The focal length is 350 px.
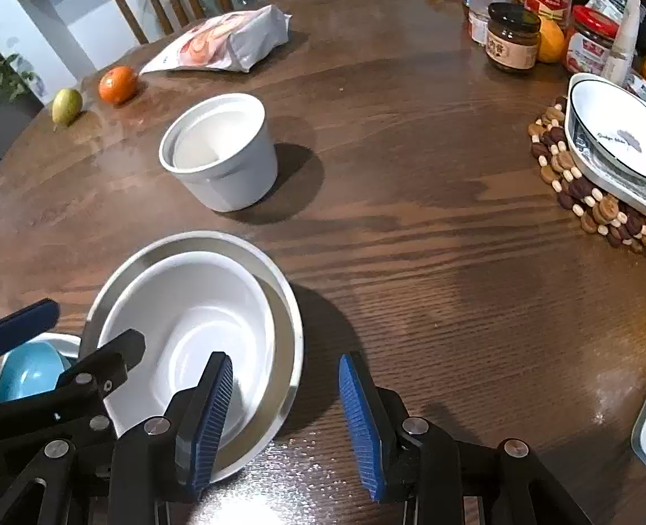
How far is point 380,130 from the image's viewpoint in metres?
0.286

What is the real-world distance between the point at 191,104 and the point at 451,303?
14.00 inches

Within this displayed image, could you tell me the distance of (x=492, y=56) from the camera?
29.5 cm

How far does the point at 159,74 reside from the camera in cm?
43.0

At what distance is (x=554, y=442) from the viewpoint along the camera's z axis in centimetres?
15.4

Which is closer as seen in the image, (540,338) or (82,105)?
(540,338)

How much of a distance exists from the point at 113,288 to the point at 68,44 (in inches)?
60.87

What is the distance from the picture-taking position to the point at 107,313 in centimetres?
18.1

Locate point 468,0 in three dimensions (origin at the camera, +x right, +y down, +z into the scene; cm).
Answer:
(19.9, -33.7, 32.4)

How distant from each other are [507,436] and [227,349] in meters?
0.180

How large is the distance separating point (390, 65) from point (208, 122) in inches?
8.29

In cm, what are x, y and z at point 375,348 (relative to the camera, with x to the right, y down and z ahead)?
(3.2, 5.2, 20.3)

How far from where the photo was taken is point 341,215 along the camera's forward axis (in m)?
0.251

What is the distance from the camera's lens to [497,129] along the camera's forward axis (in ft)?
0.877

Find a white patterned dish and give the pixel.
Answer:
(628, 151)

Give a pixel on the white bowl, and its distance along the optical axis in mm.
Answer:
(201, 320), 213 mm

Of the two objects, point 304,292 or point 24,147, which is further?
point 24,147

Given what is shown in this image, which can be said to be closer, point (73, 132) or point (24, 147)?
point (73, 132)

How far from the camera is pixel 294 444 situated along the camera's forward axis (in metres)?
0.183

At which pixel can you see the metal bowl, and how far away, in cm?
(285,303), 16.4 cm
